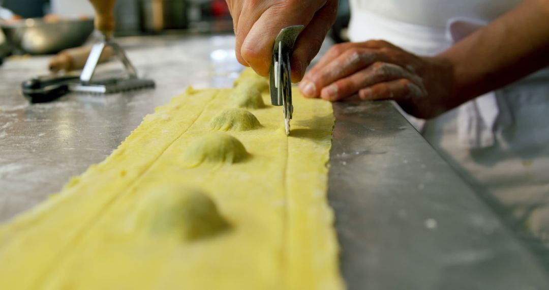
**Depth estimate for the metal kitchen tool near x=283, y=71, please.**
Roughly 65.0 cm.

